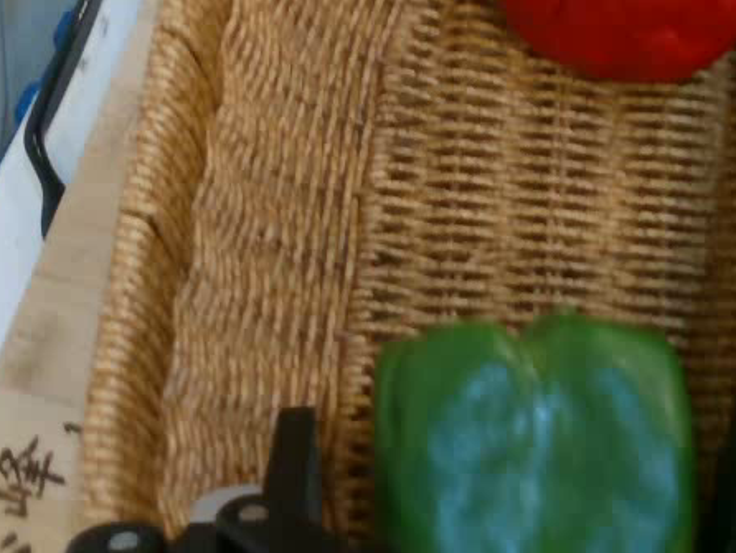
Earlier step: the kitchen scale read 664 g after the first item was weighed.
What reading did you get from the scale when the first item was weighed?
664 g
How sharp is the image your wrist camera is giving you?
Somewhat blurry
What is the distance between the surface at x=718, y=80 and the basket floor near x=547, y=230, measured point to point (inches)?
2.7 inches or so.
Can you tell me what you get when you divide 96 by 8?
Dividing 96 by 8 gives 12.
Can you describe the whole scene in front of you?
I'm looking down into a woven wicker basket with a shiny green pepper near the bottom of the view and part of a red object at the top. Dark gripper parts show along the bottom edge. To the left of the basket there is a pale wooden surface with dark handwritten marks and a white surface beyond it.
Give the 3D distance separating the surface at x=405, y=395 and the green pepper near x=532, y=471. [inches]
1.3 inches or so.
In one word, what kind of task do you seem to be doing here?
Picking
